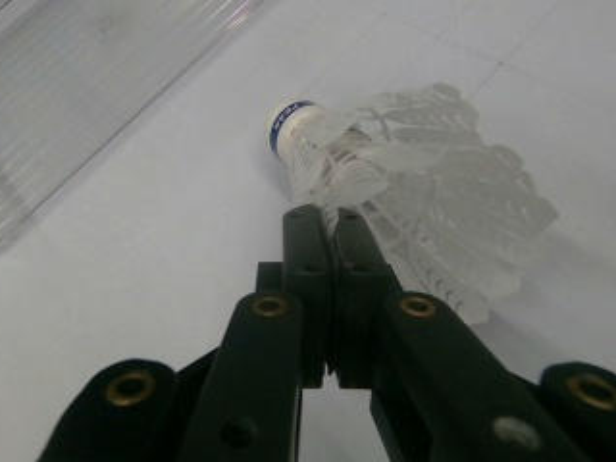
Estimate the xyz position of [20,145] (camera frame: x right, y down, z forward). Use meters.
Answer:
(-0.157, -0.047, 0.218)

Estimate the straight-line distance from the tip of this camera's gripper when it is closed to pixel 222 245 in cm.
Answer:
6.6

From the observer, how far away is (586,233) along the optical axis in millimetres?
139

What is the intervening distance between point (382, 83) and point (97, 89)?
153 millimetres

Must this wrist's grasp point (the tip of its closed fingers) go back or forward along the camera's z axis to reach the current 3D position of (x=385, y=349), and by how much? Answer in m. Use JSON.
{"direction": "back", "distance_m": 0.043}

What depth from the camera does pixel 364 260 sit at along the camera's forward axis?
0.08 meters

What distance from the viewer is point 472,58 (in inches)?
6.98

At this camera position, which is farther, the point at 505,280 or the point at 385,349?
the point at 505,280

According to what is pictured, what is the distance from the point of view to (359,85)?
0.18 metres

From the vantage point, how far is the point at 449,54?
181mm

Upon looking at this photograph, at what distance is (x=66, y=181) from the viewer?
20.0cm

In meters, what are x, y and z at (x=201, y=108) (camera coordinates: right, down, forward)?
(-0.052, -0.059, 0.200)

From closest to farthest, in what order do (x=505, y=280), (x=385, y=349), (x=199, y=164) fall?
(x=385, y=349)
(x=505, y=280)
(x=199, y=164)

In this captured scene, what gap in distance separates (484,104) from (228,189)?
108mm

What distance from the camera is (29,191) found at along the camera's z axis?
7.96 inches

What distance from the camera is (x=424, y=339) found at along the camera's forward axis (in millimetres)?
65

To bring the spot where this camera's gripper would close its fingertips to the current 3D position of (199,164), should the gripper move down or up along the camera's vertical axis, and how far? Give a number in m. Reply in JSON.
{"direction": "up", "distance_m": 0.036}

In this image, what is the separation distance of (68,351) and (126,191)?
73 millimetres

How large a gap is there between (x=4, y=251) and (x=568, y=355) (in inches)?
9.17

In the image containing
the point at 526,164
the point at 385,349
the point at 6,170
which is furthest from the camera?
the point at 6,170

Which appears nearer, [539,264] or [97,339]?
[539,264]

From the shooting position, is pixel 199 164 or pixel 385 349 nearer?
pixel 385 349

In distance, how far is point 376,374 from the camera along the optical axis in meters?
0.08

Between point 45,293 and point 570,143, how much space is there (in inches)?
8.57

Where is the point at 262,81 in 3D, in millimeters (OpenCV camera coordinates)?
(-22, -71, 198)

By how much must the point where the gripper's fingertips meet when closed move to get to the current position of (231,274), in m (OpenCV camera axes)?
(-0.032, 0.010, 0.048)

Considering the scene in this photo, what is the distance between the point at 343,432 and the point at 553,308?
75 mm
